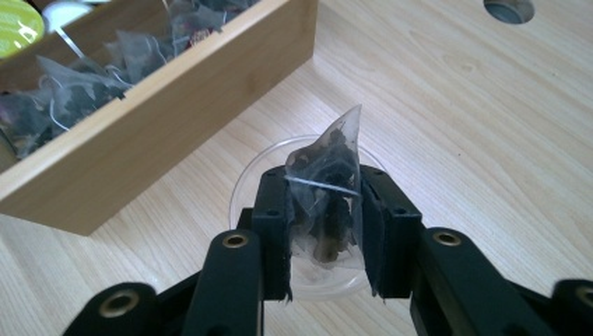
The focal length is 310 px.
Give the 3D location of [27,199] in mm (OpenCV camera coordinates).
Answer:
(-137, 16, 154)

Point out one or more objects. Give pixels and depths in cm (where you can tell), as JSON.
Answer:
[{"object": "pyramid tea bag", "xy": [329, 189], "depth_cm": 9.3}, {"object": "clear cup", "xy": [241, 186]}]

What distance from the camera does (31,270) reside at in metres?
0.201

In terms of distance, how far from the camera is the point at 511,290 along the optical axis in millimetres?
54

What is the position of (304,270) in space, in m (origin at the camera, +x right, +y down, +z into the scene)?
(0.005, 0.069, 0.203)

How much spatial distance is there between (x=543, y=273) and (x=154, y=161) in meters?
0.277

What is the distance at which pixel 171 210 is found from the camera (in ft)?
0.714

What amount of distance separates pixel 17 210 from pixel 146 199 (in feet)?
0.243

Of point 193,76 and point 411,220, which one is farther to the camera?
point 193,76

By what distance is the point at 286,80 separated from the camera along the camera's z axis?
263 mm

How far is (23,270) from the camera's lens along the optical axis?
0.659 feet

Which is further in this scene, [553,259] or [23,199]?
[553,259]

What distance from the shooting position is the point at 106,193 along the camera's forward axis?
0.641 ft

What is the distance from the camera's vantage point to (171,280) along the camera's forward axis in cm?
20.0

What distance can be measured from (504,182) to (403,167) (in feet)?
0.253

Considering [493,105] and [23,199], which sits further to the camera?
[493,105]

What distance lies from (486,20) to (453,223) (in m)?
0.213

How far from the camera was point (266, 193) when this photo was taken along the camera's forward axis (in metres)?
0.087
